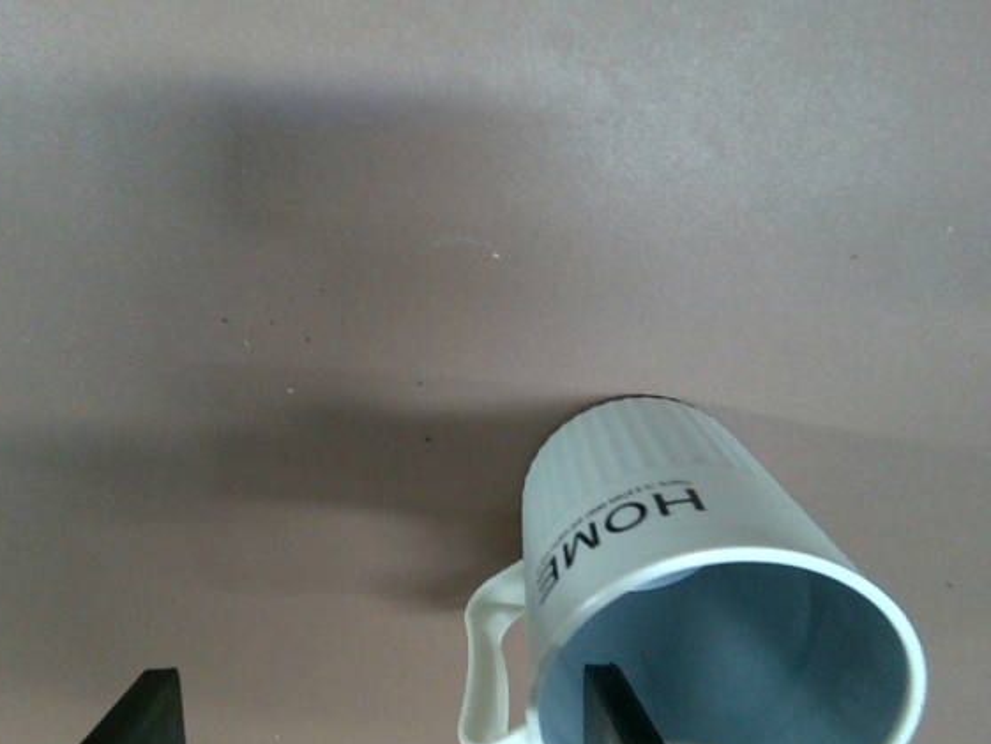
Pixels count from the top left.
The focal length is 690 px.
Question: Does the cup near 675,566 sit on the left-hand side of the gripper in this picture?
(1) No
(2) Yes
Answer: (1) No

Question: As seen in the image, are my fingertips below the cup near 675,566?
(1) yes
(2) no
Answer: (1) yes

